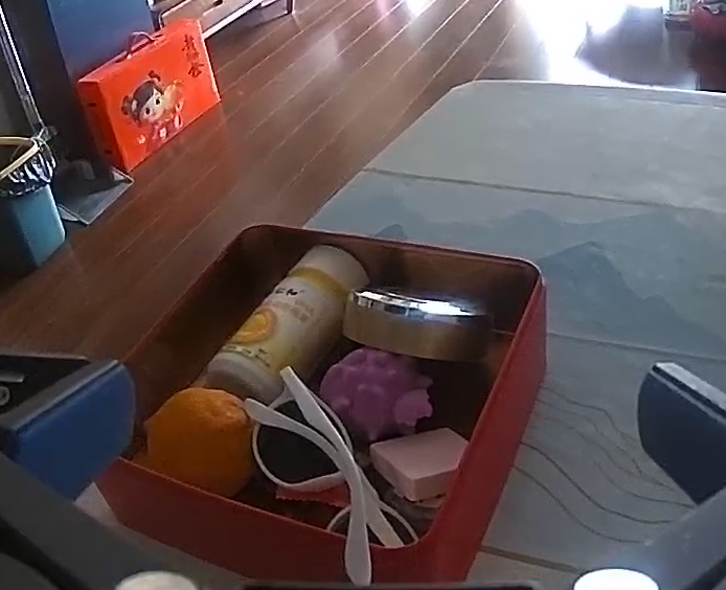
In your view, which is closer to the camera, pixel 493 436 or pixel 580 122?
pixel 493 436

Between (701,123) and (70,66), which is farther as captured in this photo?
(70,66)

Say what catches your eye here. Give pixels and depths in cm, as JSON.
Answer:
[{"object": "pink case", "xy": [417, 464], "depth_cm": 33.7}]

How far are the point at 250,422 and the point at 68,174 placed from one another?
2052 millimetres

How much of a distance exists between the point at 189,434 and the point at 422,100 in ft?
7.02

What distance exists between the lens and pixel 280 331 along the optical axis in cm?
39.8

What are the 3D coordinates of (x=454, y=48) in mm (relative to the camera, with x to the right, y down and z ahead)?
(323, -867, 2653)

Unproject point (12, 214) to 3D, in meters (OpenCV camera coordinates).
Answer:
(-0.870, -0.177, 1.791)

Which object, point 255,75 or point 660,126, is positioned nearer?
point 660,126

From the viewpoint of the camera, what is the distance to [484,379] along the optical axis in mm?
412

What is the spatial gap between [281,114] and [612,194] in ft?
6.56

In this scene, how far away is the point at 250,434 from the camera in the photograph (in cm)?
35.4

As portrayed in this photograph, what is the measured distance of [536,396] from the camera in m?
0.40

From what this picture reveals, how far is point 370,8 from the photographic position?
10.220 ft

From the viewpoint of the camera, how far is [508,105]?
658mm

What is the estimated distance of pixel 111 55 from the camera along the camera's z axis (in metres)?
2.21

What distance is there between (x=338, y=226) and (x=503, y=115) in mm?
193

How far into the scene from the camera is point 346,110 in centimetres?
237.1
